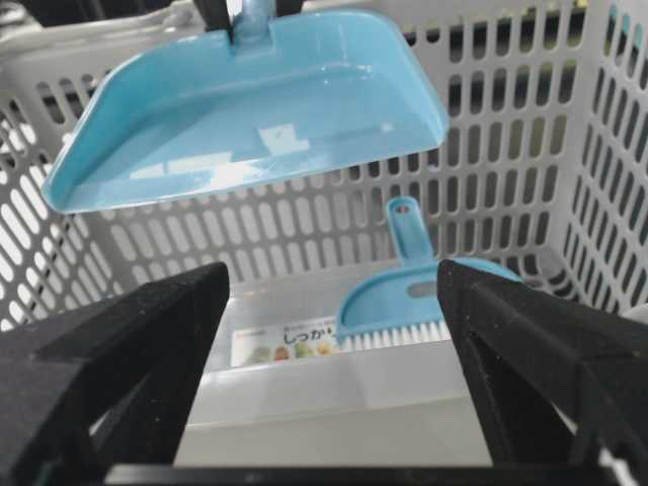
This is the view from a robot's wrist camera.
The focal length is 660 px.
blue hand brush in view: Yes.
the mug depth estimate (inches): No mug in this image.
